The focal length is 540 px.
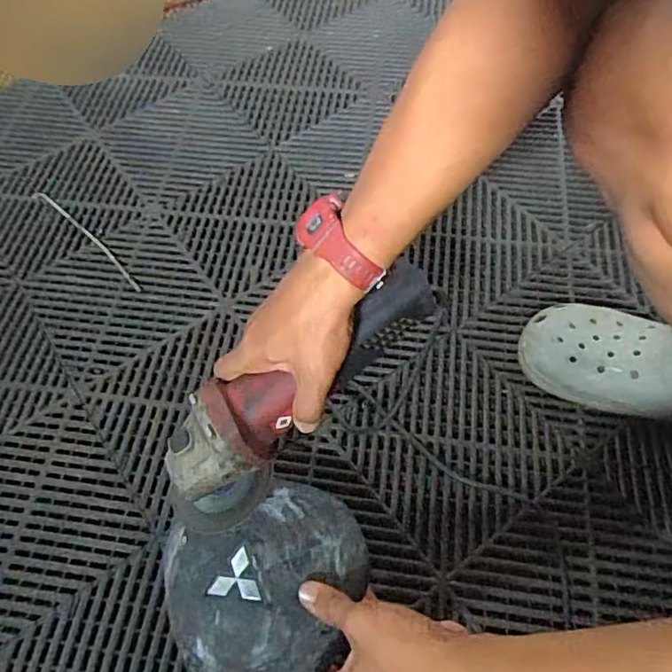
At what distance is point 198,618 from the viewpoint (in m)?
0.430

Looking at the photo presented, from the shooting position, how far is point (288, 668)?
0.417 m

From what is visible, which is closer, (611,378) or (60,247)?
(611,378)

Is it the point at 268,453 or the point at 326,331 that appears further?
the point at 268,453

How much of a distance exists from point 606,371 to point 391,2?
30.82 inches

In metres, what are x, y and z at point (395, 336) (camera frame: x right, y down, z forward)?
(0.049, 0.000, 0.448)

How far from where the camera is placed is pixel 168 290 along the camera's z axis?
2.282 feet

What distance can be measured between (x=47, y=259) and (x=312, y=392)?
510 mm

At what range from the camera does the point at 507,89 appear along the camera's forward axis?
0.301m

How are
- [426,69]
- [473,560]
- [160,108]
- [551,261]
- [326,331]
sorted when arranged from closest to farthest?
[426,69], [326,331], [473,560], [551,261], [160,108]

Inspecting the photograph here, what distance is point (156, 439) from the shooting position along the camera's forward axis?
59.8cm

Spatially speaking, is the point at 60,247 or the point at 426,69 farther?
the point at 60,247

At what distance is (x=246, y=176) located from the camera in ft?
2.597

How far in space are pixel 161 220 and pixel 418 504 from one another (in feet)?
1.643

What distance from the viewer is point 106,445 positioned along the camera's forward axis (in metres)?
0.592

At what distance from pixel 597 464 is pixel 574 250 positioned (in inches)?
11.09

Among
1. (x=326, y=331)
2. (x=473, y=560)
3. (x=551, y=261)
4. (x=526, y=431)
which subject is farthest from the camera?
(x=551, y=261)

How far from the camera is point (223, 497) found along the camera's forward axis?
475mm

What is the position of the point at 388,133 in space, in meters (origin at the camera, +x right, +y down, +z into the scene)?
(0.033, -0.128, 0.344)

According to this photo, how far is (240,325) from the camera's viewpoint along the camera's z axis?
0.668m

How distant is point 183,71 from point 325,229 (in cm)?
68.3

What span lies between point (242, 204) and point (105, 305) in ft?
0.750

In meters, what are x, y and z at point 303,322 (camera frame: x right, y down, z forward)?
(-0.023, -0.010, 0.389)
